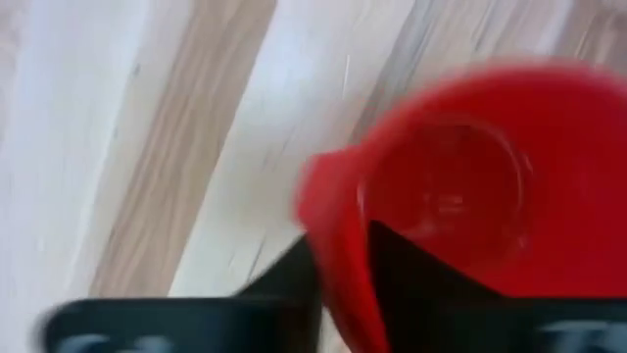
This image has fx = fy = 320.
From this vantage point, how far off is the surface at (322, 166)? Reply in plain English. -> The depth of the surface at (322, 166) is 4.9 in.
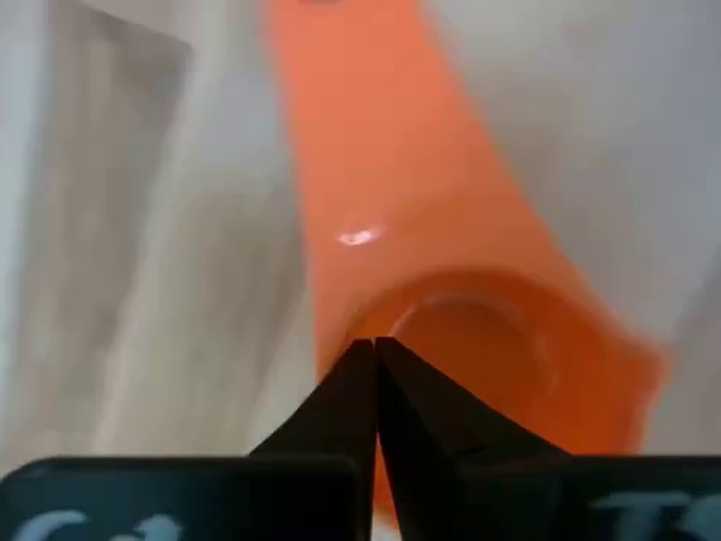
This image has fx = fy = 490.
From this vantage point, how far off is the surface at (606, 403)? Reply in plain English. -> The depth of the surface at (606, 403) is 5.1 in.
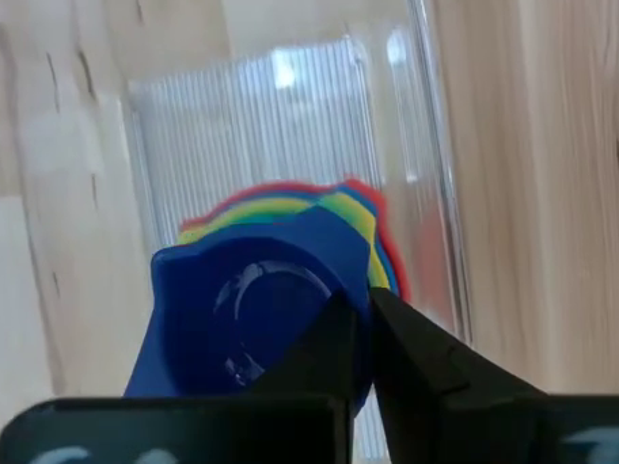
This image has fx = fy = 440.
From this vantage point, how far off is the surface at (12, 361)? Reply in plain English. -> The depth of the surface at (12, 361) is 10.0 in.
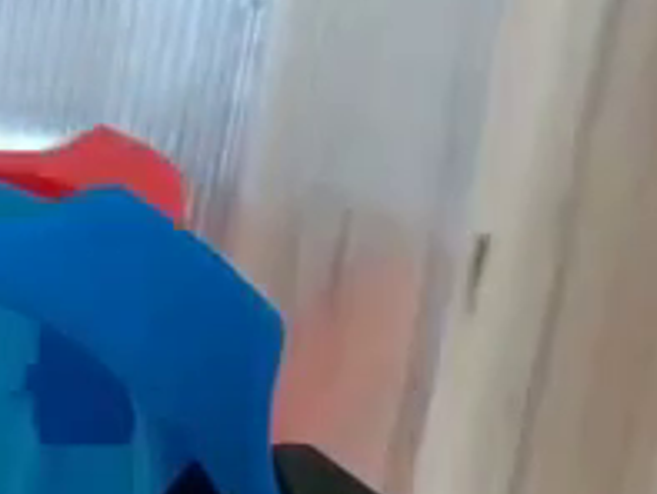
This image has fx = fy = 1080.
From this vantage point, how far off is the surface at (438, 308)? Reply in plain English. -> The depth of the surface at (438, 308) is 8.9 in.
